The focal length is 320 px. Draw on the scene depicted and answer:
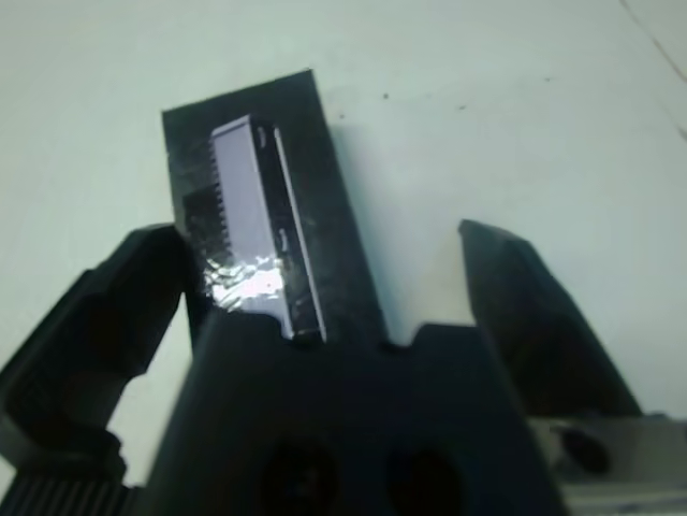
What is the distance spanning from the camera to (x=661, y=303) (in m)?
0.101

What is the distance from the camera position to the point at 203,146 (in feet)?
0.344

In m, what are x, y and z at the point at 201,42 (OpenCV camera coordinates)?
(-0.058, -0.100, 0.145)

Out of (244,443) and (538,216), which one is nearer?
(244,443)

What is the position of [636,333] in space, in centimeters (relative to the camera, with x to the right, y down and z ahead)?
(10.0, 2.4, 10.0)

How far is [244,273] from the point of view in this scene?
9.3cm

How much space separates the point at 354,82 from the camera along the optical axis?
0.132m

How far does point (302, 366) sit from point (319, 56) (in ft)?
0.448

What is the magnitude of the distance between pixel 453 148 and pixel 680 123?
8.9cm

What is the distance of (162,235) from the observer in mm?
92

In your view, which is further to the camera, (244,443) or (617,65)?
(617,65)

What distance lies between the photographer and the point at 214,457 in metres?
0.039

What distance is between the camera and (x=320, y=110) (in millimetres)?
104

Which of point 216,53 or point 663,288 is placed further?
point 216,53

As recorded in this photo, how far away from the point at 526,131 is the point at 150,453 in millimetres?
177

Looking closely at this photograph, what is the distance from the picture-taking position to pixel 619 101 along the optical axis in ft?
0.393

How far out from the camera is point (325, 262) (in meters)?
0.092

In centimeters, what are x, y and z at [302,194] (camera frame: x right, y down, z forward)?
(-0.8, -2.0, 9.8)

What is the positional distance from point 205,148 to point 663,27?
0.655 feet

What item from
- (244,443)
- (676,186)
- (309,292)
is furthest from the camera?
(676,186)

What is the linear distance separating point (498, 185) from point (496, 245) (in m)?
0.040

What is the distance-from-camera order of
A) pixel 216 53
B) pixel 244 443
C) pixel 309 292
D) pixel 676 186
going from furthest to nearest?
pixel 216 53, pixel 676 186, pixel 309 292, pixel 244 443

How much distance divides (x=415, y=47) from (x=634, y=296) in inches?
4.90
